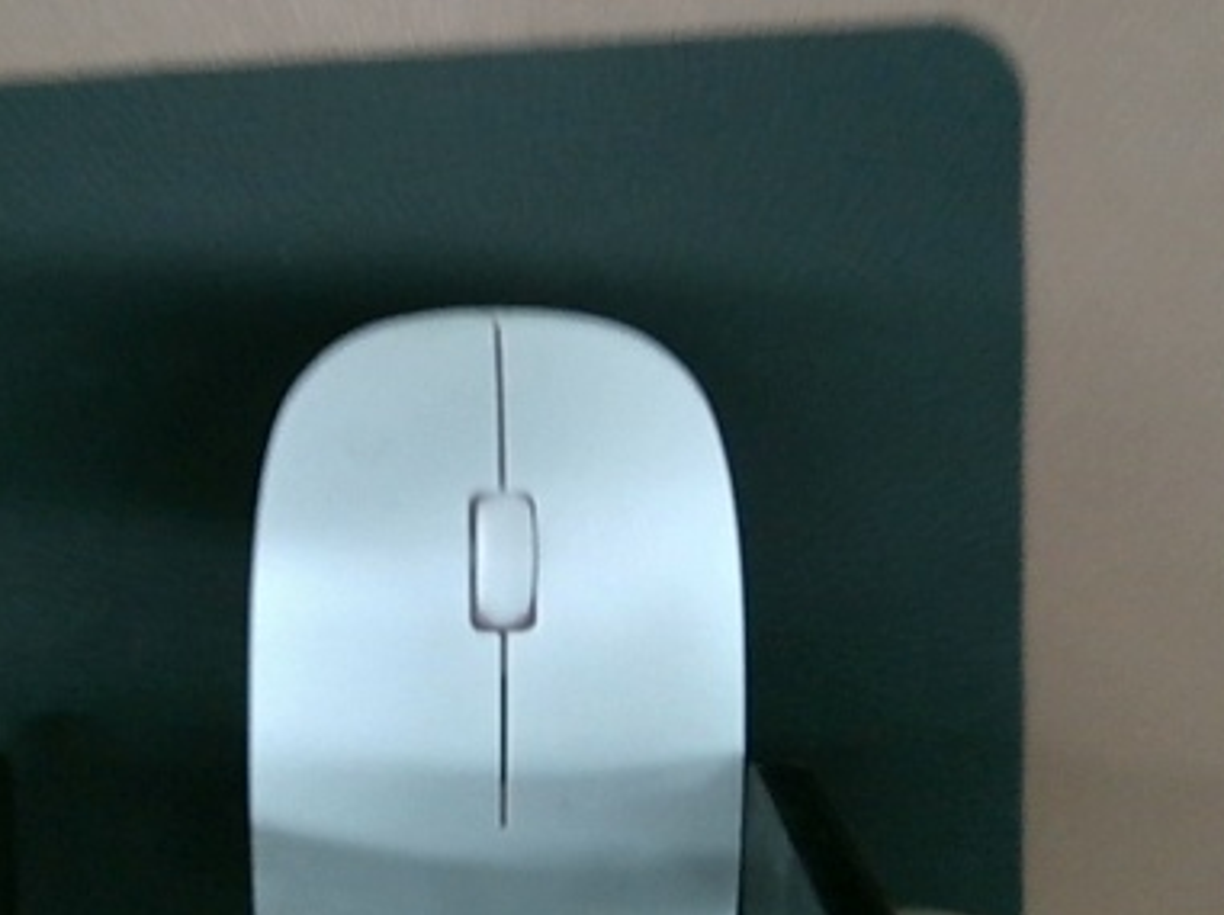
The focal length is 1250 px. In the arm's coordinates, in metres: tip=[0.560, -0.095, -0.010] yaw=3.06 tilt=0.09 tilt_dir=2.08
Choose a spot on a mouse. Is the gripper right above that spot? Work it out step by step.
Mouse: pixel (499, 672)
Going straight down, the gripper lands at: (381, 789)
Offset right in the picture ≈ 0.014 m
Offset up in the picture ≈ 0.023 m
Picture right, in the arm's axes = (cos(yaw), sin(yaw)) = (cos(3.06), sin(3.06)) = (-0.997, 0.082)
Picture up, in the arm's axes = (-sin(yaw), cos(yaw)) = (-0.082, -0.997)
Move = offset right × picture right + offset up × picture up = 0.014 × (-0.997, 0.082) + 0.023 × (-0.082, -0.997) = (-0.016, -0.022) m
Goal = tip + move = (0.560, -0.095) + (-0.016, -0.022) = (0.544, -0.117) m
Length of the move = √((-0.016)² + (-0.022)²) = 0.027 m
Lined up (within 0.02 m)? 0.027 ≥ 0.02, so no
